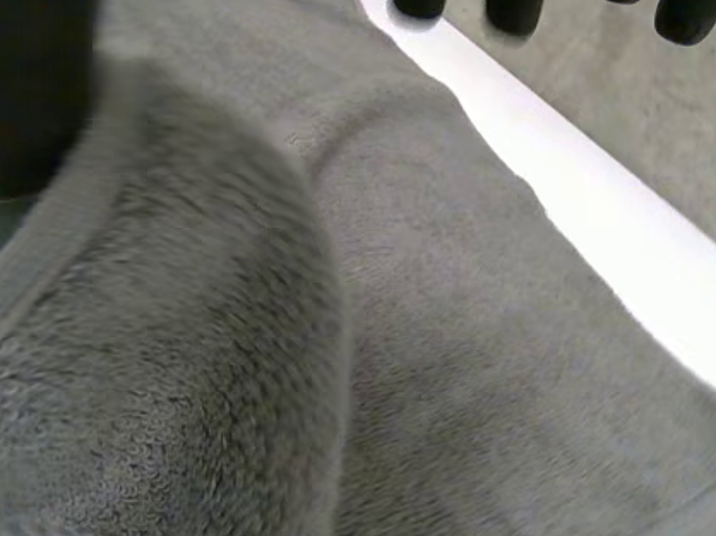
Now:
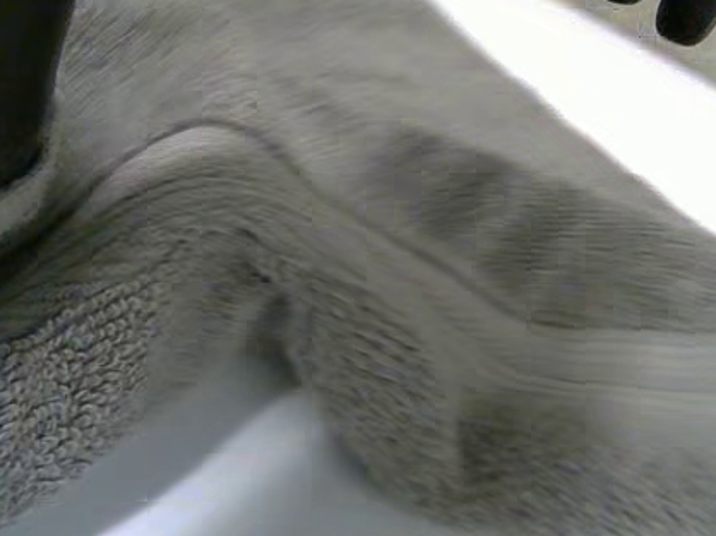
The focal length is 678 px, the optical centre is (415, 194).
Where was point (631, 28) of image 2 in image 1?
[595, 131]
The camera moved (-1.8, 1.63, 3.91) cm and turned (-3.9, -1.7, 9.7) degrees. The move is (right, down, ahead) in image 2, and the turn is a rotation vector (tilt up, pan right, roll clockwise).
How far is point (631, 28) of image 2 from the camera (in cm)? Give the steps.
Match in image 1: (595, 131)
Lens distortion: small
Without the rotation = (595, 131) rotated by (3.9, 1.7, -9.7) degrees = (601, 52)
Disparity in x = 601 - 631 = -30 px
Pixels from centre = 601 - 415 = 186 px
Depth = (focal length * move right - pixels from centre * move ahead) / disparity = (678 * (-1.8) - 186 * 3.91) / (-30) = (-1220.4 - 727.26) / (-30) = -1947.66 / (-30) = 64.9 cm
